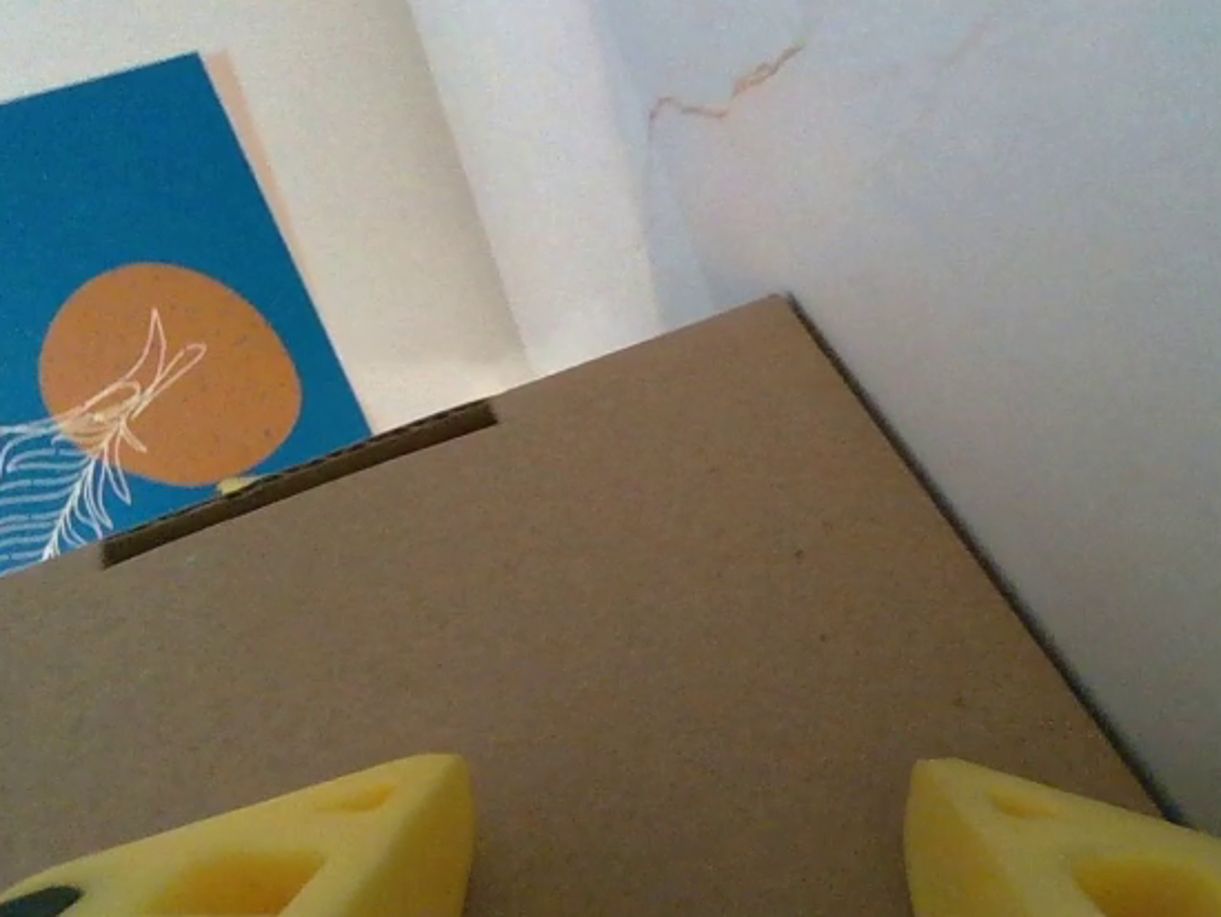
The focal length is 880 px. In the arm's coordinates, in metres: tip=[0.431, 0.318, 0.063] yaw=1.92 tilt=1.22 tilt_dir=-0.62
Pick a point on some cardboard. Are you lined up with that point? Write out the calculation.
Cardboard: at (664, 591)
Where the gripper would land, going straight down: (934, 682)
Offset right in the picture ≈ -0.026 m
Offset up in the picture ≈ -0.008 m (measured parallel to the ground, though from here the point appears above the landing spot)
Picture right, in the arm's axes = (cos(yaw), sin(yaw)) = (cos(1.92), sin(1.92)) = (-0.342, 0.940)
Picture up, in the arm's axes = (-sin(yaw), cos(yaw)) = (-0.940, -0.342)
Move = offset right × picture right + offset up × picture up = -0.026 × (-0.342, 0.940) + (-0.008) × (-0.940, -0.342) = (0.016, -0.022) m
New position = tip + move = (0.431, 0.318) + (0.016, -0.022) = (0.447, 0.296) m
Length of the move = √(0.016² + (-0.022)²) = 0.027 m
Lined up (within 0.02 m)? 0.027 ≥ 0.02, so no
